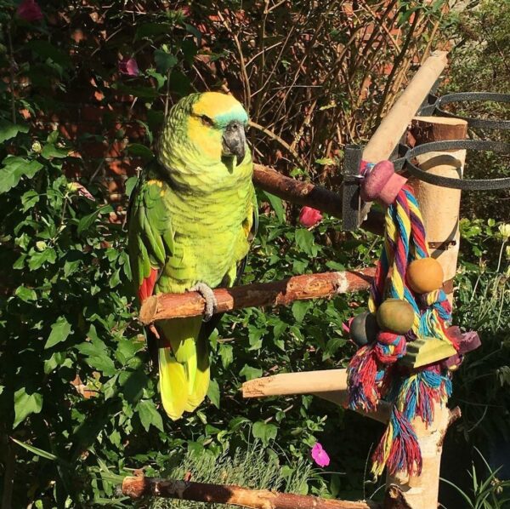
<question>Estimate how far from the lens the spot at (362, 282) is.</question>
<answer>106.3 centimetres.</answer>
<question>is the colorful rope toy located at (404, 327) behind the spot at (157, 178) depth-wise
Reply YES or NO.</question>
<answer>NO.</answer>
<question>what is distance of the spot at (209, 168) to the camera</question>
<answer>121.3 centimetres.</answer>
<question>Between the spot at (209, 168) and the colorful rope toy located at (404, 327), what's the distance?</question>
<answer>43.5 centimetres.</answer>
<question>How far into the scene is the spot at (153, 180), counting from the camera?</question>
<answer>125.6 centimetres.</answer>
